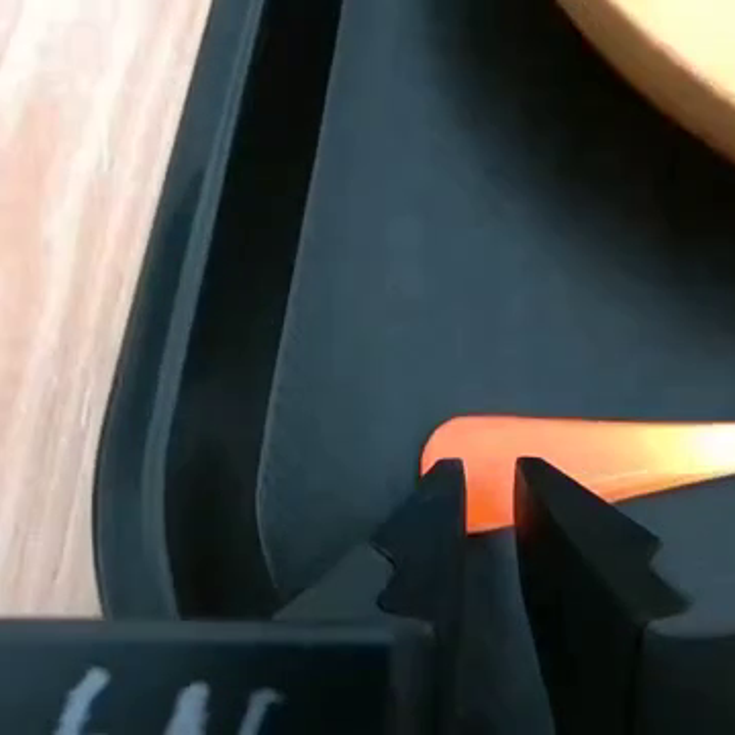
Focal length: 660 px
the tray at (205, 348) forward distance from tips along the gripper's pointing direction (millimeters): 7
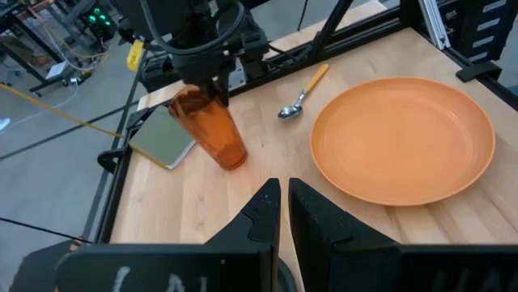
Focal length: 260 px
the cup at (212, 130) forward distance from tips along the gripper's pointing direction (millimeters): 308
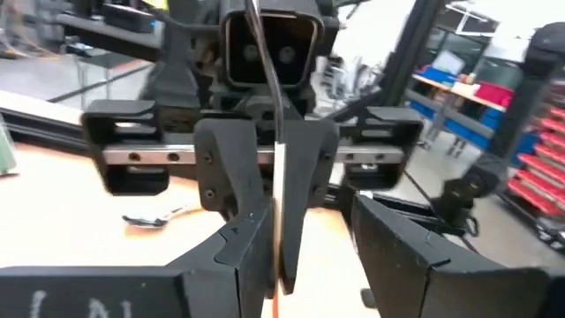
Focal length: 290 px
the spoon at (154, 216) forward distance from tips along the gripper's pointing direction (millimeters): 245
